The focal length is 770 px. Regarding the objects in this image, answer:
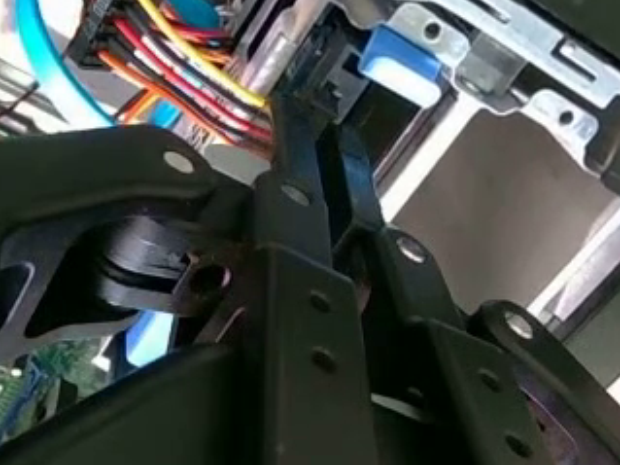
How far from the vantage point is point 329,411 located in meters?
0.078

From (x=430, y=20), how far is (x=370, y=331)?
0.223ft

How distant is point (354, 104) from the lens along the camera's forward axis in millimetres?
165

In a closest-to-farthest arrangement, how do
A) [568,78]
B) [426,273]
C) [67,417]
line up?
1. [67,417]
2. [426,273]
3. [568,78]

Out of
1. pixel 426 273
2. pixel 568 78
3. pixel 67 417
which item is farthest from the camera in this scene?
pixel 568 78

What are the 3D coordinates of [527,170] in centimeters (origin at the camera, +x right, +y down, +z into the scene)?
(6.4, -1.9, 23.5)

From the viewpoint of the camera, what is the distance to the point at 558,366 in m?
0.114

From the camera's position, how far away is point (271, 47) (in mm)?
166

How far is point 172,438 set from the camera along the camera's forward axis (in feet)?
0.243

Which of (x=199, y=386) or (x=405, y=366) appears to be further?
(x=405, y=366)

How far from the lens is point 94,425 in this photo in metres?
0.071

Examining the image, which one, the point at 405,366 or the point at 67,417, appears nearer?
the point at 67,417

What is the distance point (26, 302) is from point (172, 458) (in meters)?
0.036

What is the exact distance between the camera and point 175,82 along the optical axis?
0.529ft

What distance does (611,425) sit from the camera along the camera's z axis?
0.348 ft

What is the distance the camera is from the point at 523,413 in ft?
0.303

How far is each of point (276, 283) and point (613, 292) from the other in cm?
10.6

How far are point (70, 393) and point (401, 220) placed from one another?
0.545ft

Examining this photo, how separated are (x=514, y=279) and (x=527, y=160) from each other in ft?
0.168

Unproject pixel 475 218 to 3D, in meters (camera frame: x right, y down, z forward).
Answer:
(0.053, -0.005, 0.257)

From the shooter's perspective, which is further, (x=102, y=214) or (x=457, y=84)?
(x=457, y=84)

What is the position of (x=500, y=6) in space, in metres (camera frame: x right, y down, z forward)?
(0.034, -0.041, 0.141)

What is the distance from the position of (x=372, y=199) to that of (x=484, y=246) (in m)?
0.110
